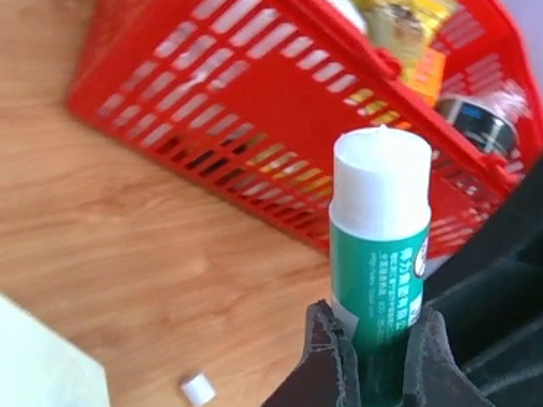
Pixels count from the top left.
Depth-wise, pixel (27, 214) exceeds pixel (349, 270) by 14.3 in.
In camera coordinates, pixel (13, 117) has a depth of 20.3 in.
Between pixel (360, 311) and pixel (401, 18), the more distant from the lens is pixel (401, 18).
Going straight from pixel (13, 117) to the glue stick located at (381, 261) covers 17.9 in.
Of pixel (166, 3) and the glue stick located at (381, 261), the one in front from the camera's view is the glue stick located at (381, 261).
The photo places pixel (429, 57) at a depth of 28.3 in.
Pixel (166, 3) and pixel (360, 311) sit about 14.0 in from each other.
